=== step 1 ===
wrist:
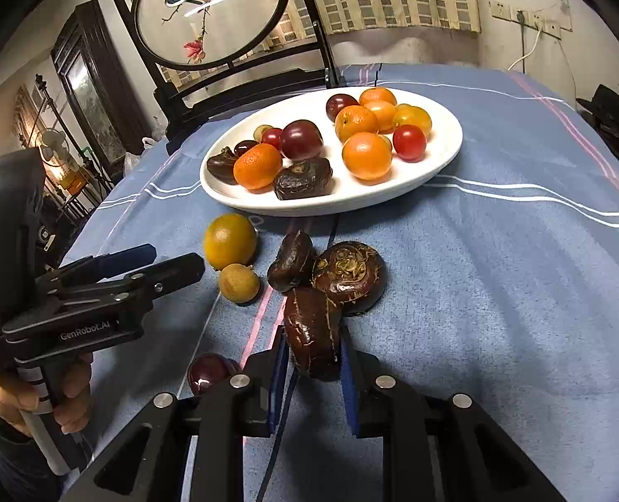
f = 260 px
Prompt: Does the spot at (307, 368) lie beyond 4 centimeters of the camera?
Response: Yep.

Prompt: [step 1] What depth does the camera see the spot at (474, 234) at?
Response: 14.2 centimeters.

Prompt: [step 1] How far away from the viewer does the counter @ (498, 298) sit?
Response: 10.8 centimeters.

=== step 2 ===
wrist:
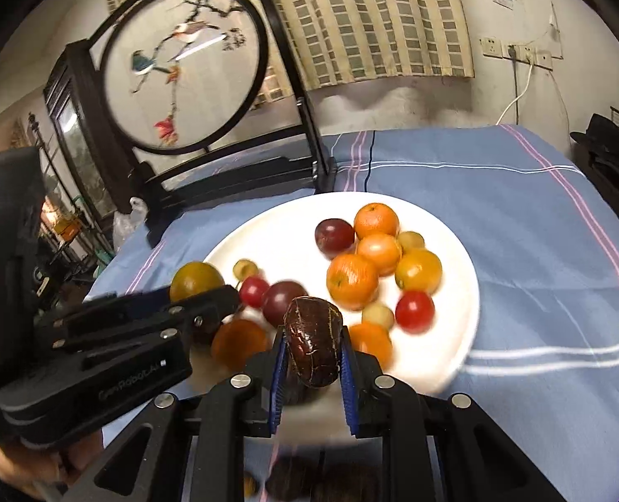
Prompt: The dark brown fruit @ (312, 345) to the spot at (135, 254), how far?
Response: 47.0 centimeters.

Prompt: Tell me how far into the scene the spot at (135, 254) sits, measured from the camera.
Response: 41.9 centimeters.

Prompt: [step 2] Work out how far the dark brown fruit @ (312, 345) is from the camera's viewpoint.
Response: 10.0 centimeters.

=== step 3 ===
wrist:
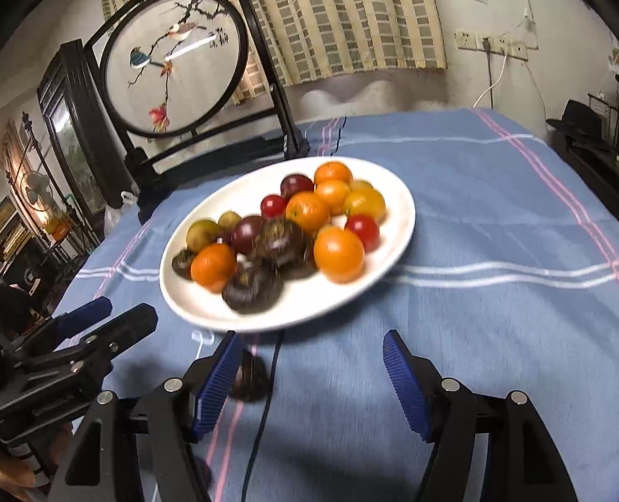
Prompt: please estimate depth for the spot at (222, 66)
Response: 32.1 centimeters.

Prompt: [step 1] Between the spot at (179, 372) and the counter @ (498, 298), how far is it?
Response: 19.6 centimeters.

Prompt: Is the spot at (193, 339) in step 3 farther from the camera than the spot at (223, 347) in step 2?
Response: Yep.

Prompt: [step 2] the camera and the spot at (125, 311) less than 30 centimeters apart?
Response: Yep.

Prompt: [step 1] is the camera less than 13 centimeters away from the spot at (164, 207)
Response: Nope.

